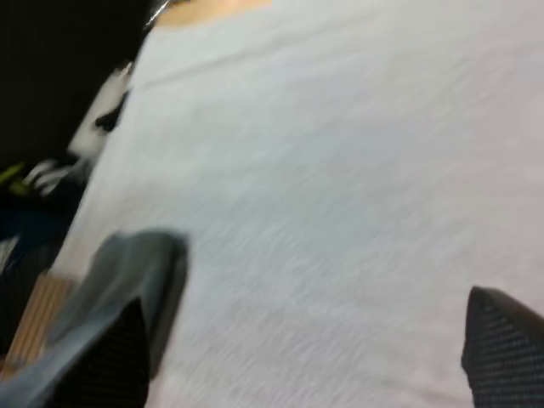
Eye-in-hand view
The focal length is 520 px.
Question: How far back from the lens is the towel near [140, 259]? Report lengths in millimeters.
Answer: Roughly 617 mm.

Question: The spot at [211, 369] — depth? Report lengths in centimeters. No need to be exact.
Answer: About 51 cm from the camera.

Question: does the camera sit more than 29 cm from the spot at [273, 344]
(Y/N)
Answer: Y.

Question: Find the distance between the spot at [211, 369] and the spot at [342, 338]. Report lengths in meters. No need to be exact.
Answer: My estimate is 0.15 m.

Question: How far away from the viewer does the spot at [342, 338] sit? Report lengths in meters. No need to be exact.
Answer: Around 0.44 m.

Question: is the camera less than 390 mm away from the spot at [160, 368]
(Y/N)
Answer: N.

